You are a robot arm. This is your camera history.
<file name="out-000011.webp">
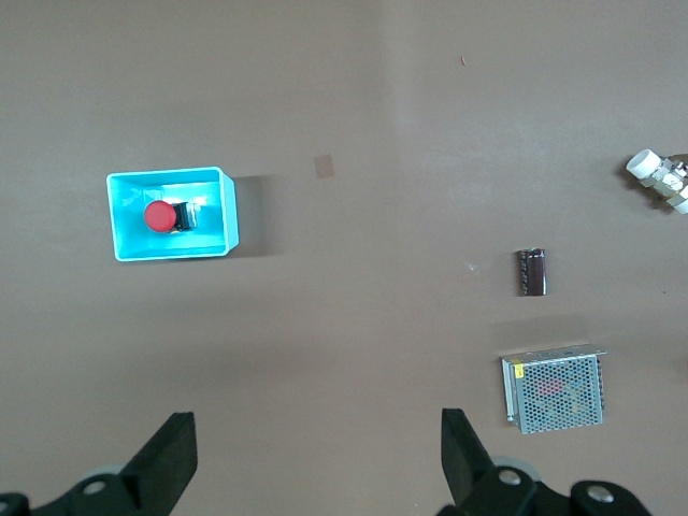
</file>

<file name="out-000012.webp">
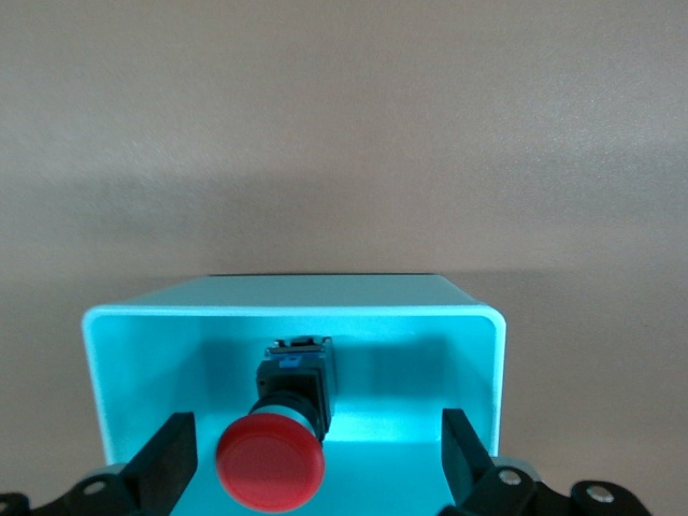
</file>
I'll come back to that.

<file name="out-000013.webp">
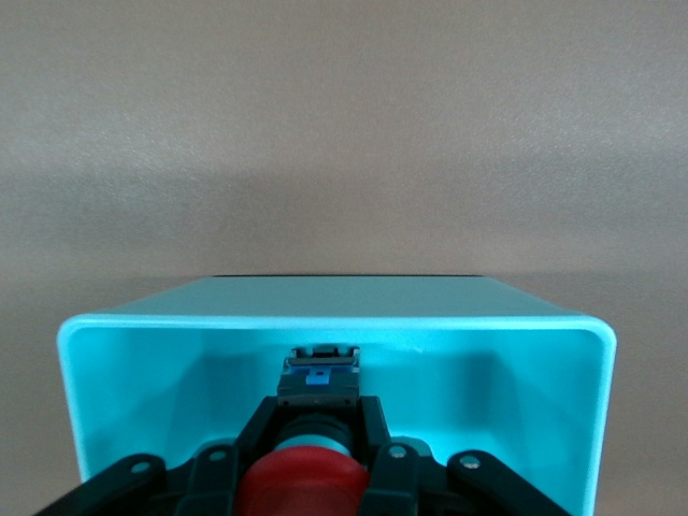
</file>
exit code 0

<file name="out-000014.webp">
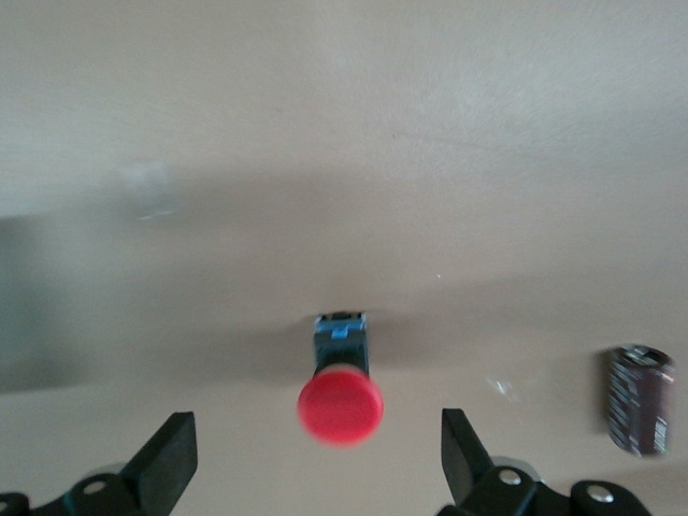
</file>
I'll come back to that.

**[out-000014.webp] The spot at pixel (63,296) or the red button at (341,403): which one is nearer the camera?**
red button at (341,403)

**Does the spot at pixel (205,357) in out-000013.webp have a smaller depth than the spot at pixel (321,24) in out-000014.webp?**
Yes

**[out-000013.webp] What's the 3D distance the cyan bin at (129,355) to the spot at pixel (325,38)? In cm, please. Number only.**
13.1

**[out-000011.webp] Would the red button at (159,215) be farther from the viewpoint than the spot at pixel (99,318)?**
No

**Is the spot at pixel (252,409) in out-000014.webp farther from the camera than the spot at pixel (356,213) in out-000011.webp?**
No

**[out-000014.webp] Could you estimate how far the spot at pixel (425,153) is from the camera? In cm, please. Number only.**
23.0

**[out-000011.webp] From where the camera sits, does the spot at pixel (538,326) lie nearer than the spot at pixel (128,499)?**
No

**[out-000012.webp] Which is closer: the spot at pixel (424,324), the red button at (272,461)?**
red button at (272,461)

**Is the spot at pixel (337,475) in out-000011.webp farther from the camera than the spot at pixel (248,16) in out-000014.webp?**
Yes

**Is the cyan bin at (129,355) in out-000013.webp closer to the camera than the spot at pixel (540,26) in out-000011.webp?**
Yes

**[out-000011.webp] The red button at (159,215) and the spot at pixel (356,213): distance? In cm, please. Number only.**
25.0

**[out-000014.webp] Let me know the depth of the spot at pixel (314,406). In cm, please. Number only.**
18.6

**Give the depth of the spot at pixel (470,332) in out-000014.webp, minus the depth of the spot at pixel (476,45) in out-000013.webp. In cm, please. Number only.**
10.6

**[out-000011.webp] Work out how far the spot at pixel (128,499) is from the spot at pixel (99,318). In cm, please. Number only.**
58.5

